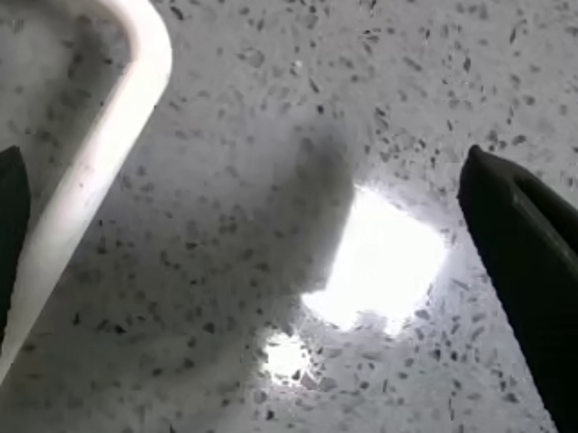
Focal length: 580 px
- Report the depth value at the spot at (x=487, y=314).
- 18.1 cm
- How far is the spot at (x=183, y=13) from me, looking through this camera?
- 14.9 cm
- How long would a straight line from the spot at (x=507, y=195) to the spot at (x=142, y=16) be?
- 7.6 cm
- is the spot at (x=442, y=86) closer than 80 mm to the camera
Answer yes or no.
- no
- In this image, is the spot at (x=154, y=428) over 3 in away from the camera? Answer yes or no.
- yes
